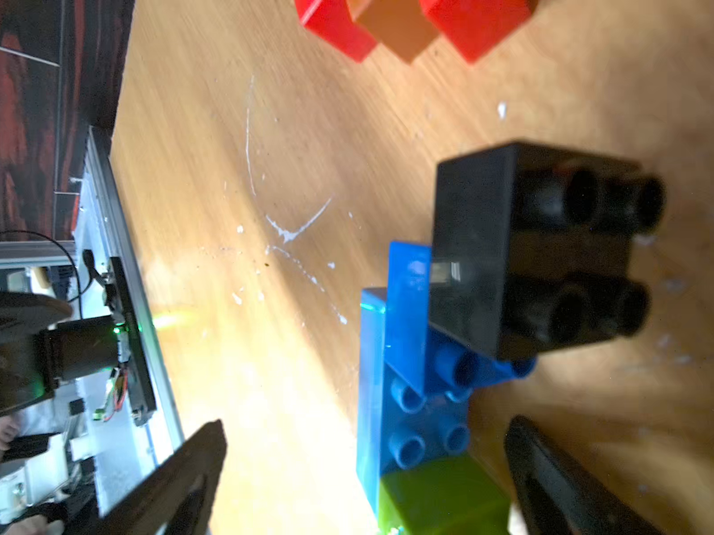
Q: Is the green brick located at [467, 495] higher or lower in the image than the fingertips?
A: lower
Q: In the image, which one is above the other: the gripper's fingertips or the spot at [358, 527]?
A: the gripper's fingertips
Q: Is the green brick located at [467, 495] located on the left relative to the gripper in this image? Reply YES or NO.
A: NO
